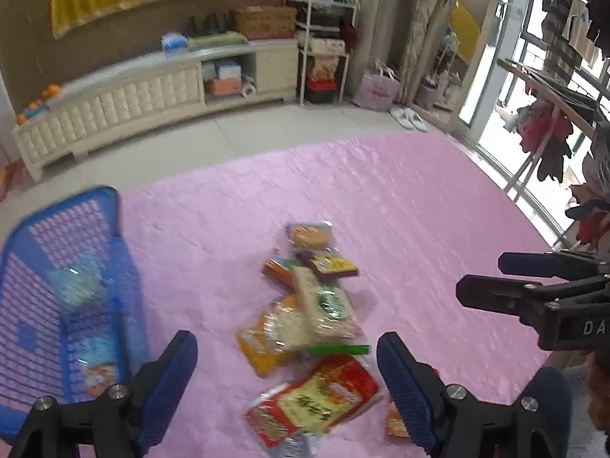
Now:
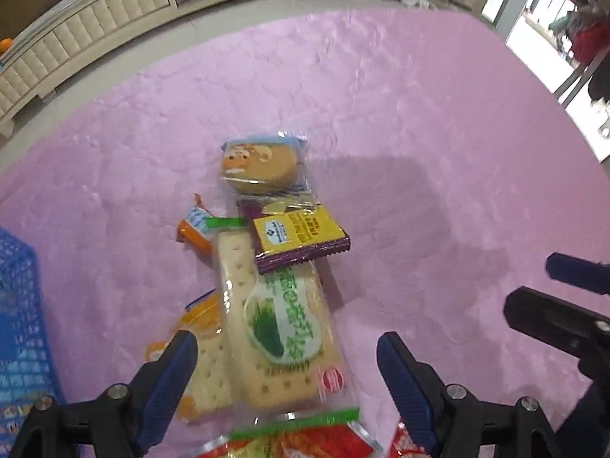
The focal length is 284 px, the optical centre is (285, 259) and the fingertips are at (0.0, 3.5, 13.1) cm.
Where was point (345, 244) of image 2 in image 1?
[356, 272]
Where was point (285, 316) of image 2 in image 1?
[331, 300]
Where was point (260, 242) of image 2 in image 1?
[317, 269]
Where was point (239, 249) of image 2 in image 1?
[307, 272]
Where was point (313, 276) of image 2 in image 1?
[342, 288]
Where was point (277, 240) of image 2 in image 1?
[325, 269]
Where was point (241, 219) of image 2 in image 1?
[301, 261]
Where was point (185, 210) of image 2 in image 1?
[264, 256]
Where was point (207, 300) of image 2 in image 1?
[283, 299]
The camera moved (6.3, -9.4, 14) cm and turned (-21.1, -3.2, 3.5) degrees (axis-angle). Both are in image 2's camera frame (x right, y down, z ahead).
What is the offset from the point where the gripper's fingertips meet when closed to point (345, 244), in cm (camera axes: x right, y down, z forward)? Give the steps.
Same point in image 1: (356, 272)
Lens distortion: small
Without the rotation = (356, 272) rotated by (21.1, 3.2, -3.5) degrees = (375, 158)
Shift in y = 158 - 244 = -86 px
Pixels from centre = 158 - 259 = -101 px
Depth = (focal length * move down - pixels from centre * move ahead) / shift = (284 * (-9.4) - (-101) * 14) / (-86) = (-2669.6 - (-1414)) / (-86) = -1255.6 / (-86) = 14.6 cm
Right of the camera = (x - centre x) * depth / focal length = (345 - 285) * 14.6 / 284 = 3.1 cm
Down from the camera = (y - centre y) * depth / focal length = (244 - 259) * 14.6 / 284 = -0.8 cm
From the fingertips = (right, down, depth) - fingertips = (3.1, -0.8, 14.6) - (0.0, 3.5, 13.1) = (3.1, -4.3, 1.5) cm
Between the fingers? no
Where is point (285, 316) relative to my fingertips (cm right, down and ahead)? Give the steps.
Same point in image 1: (331, 300)
Lens distortion: small
Without the rotation = (331, 300) rotated by (21.1, 3.2, -3.5) degrees = (348, 190)
Shift in y = 190 - 316 = -126 px
Pixels from centre = 190 - 259 = -69 px
Depth = (focal length * move down - pixels from centre * move ahead) / shift = (284 * (-9.4) - (-69) * 14) / (-126) = (-2669.6 - (-966)) / (-126) = -1703.6 / (-126) = 13.5 cm
Right of the camera = (x - centre x) * depth / focal length = (285 - 285) * 13.5 / 284 = 0.0 cm
Down from the camera = (y - centre y) * depth / focal length = (316 - 259) * 13.5 / 284 = 2.7 cm
From the fingertips = (right, down, depth) - fingertips = (0.0, 2.7, 13.5) - (0.0, 3.5, 13.1) = (0.0, -0.8, 0.4) cm
Between the fingers? maybe
